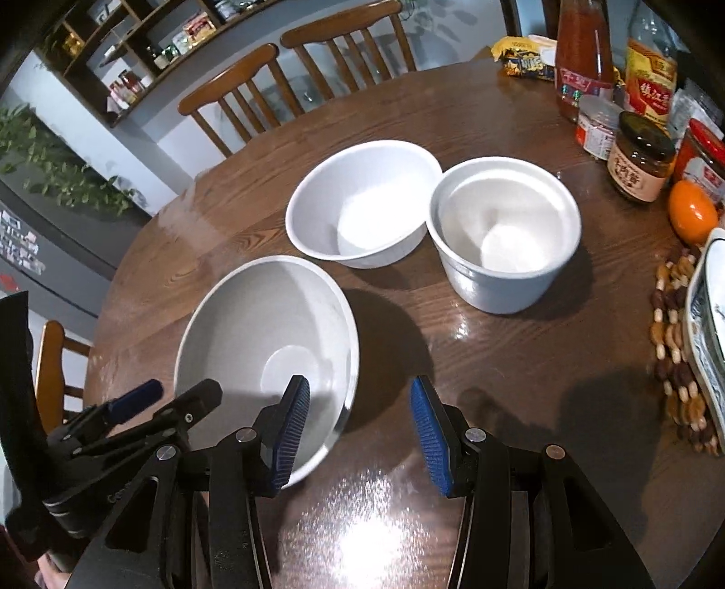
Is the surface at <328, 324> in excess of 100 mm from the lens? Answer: Yes.
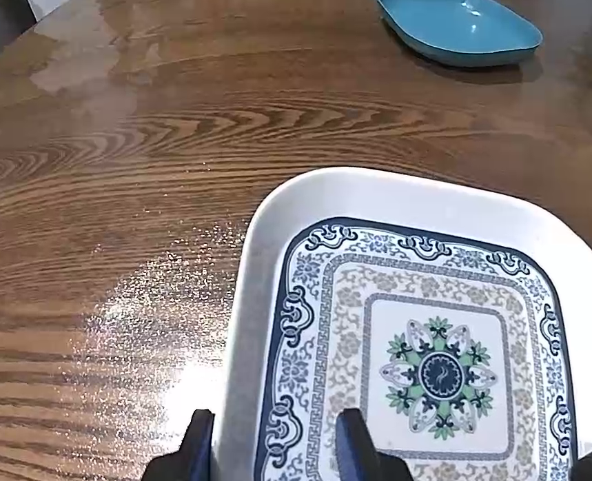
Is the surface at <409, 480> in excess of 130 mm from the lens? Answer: No.
